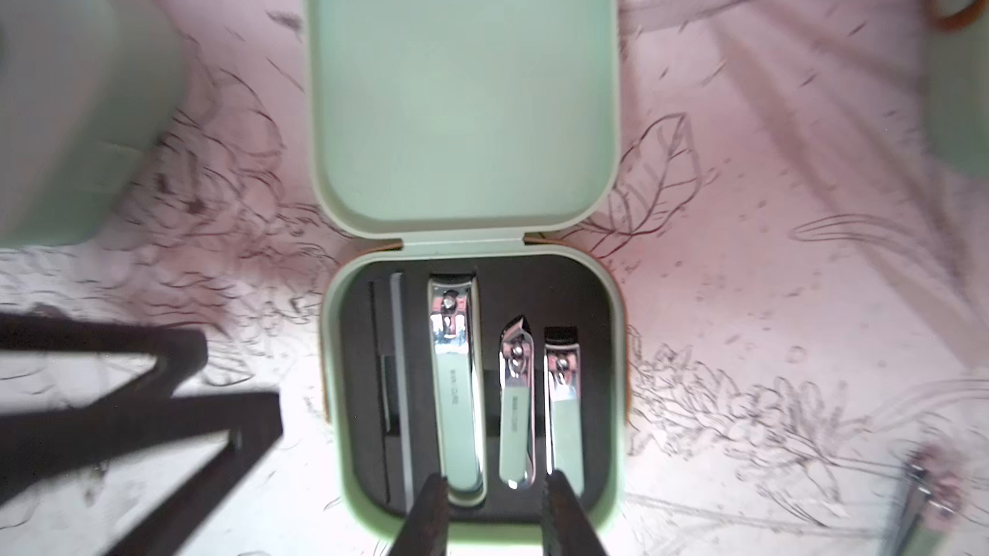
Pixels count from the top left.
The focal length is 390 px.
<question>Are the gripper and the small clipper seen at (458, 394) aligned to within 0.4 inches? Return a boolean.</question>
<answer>False</answer>
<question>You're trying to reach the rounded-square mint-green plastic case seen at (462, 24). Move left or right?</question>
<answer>left</answer>
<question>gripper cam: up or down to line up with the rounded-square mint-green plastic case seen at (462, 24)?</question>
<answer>up</answer>
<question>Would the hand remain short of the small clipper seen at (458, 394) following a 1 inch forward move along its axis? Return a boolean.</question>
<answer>True</answer>
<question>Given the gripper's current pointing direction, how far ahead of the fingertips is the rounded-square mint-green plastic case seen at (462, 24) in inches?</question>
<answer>4.0</answer>
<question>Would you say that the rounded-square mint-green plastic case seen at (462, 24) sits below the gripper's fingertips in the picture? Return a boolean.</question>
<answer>False</answer>
